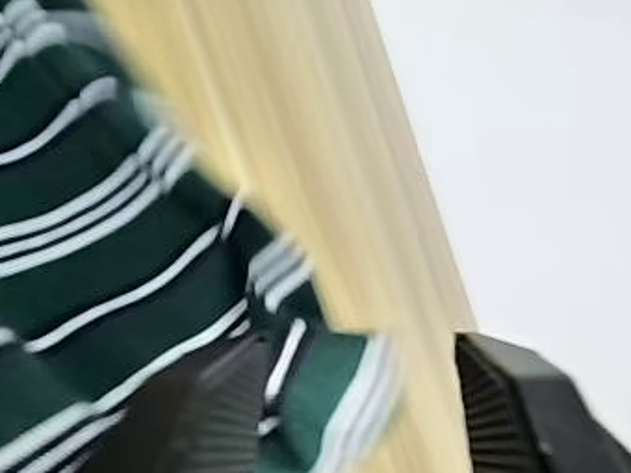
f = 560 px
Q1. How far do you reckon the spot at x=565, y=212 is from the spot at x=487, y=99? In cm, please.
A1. about 12.3 cm

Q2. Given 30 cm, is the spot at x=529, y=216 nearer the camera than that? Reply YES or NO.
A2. NO

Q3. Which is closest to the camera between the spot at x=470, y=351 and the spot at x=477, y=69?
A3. the spot at x=470, y=351

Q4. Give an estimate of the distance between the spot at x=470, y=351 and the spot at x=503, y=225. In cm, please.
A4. about 47.5 cm

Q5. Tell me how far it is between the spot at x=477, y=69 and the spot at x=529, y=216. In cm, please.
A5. about 13.9 cm

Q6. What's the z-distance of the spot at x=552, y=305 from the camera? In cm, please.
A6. about 53.0 cm

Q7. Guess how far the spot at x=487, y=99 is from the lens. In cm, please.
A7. about 52.7 cm

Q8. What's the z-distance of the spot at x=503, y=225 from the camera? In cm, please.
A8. about 53.6 cm

